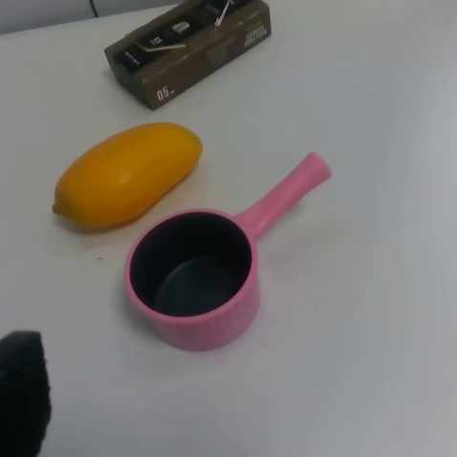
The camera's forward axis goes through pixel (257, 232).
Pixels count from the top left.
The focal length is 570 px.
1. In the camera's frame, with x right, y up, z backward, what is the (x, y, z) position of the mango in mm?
(-99, 42, -423)
